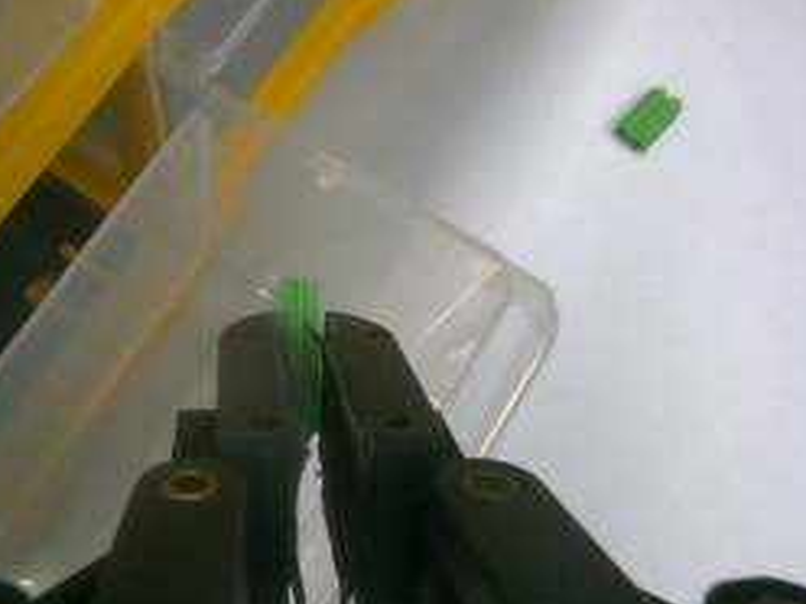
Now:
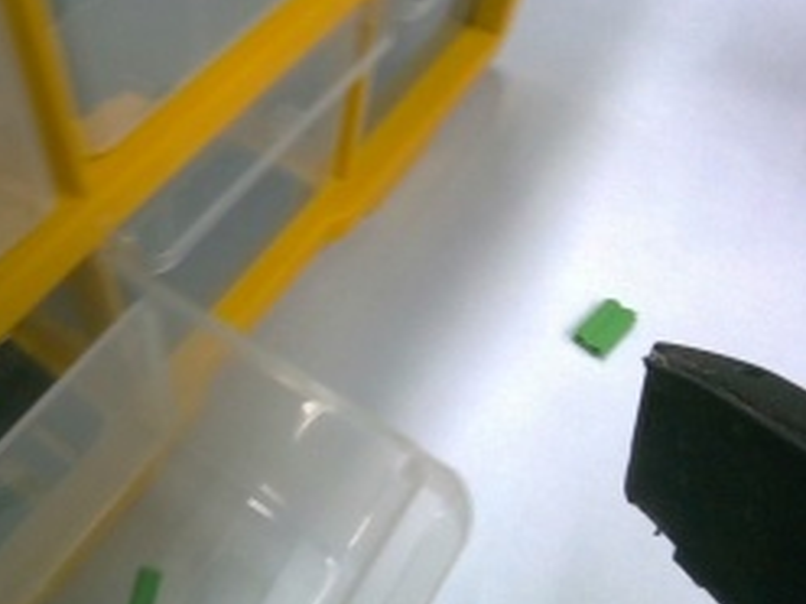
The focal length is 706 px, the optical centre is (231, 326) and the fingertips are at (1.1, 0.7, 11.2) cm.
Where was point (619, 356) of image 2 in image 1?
[657, 151]
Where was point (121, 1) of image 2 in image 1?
out of view
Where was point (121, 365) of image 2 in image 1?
[176, 179]
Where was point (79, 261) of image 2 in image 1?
[128, 65]
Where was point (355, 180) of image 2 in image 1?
out of view
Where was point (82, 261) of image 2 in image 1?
[130, 64]
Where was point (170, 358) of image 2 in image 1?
[218, 166]
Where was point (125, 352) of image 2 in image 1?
[179, 167]
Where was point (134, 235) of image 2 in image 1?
[179, 30]
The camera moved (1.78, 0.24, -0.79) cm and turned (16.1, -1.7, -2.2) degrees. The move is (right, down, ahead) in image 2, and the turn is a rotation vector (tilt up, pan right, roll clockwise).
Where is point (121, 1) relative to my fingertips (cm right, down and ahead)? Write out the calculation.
Same point in image 1: out of view, so can't triangulate
Depth by eye ≈ 13.1 cm
Right of the camera = (x − centre x) × depth ÷ focal length = (121 − 231) × 13.1 ÷ 706 = -2.0 cm
Down from the camera = (y − centre y) × depth ÷ focal length = (1 − 326) × 13.1 ÷ 706 = -6.0 cm
Offset = (right, down, depth) − fingertips = (-2.0, -6.0, 13.1) − (1.1, 0.7, 11.2) = (-3.1, -6.7, 1.9) cm
Is that point where the fingertips would close? no
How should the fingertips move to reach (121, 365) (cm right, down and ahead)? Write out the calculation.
Same point in image 1: (176, 179)
Lens distortion: small
Corrected for the turn = (176, 179) rotated by (-16.1, 1.7, 2.2) degrees = (200, 378)
Disparity in x = 200 − 121 = 79 px
Pixels from centre = 200 − 231 = -31 px
Depth = (focal length × move right − pixels from centre × move ahead) ÷ disparity = (706 × 1.78 − (-31) × (-0.79)) ÷ 79 = (1256.68 − 24.49) ÷ 79 = 1232.19 ÷ 79 = 15.6 cm
Right of the camera = (x − centre x) × depth ÷ focal length = (121 − 231) × 15.6 ÷ 706 = -2.4 cm
Down from the camera = (y − centre y) × depth ÷ focal length = (365 − 326) × 15.6 ÷ 706 = 0.9 cm
Offset = (right, down, depth) − fingertips = (-2.4, 0.9, 15.6) − (1.1, 0.7, 11.2) = (-3.5, 0.2, 4.4) cm
Is that point where the fingertips would close? no
